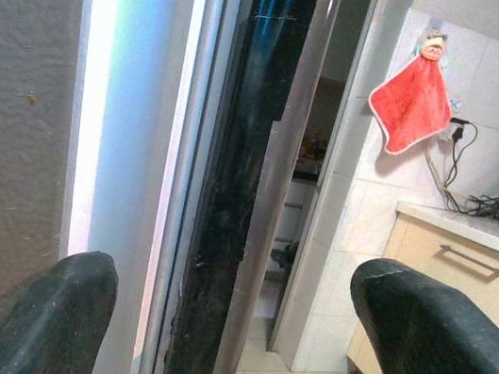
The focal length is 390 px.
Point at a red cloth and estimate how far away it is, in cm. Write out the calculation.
Location: (411, 103)
Opposite edges: (396, 74), (447, 125)
Apparent size = sqrt((447 - 396)**2 + (125 - 74)**2) = 72 px
Actual size ~ 21.7 cm
Depth = focal length * actual size / apparent size = 390 * 21.7 / 72 = 117.5 cm
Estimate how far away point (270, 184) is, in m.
0.107
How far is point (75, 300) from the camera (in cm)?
7.6
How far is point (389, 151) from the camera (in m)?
1.146
